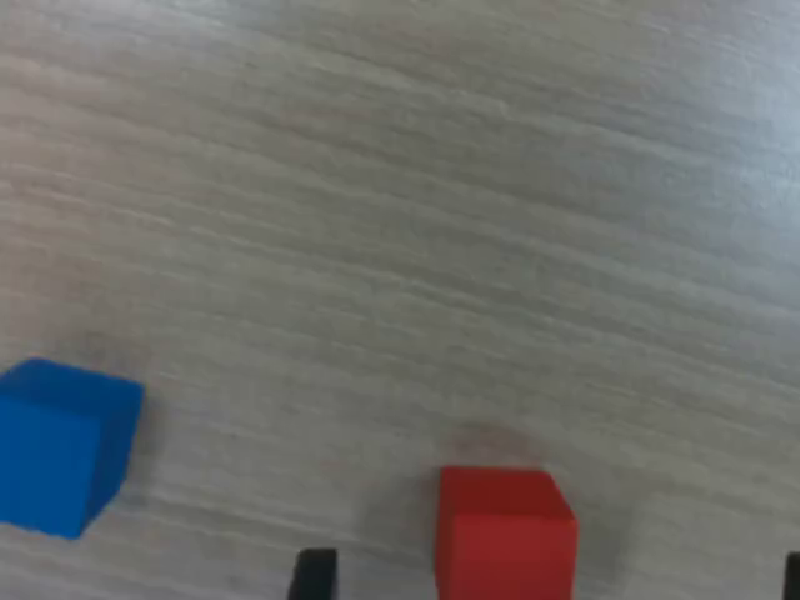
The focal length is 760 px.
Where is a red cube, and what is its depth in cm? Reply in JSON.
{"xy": [506, 538], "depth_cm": 15.3}
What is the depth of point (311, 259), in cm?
16.8
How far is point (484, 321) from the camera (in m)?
0.17
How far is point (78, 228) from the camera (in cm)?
16.5
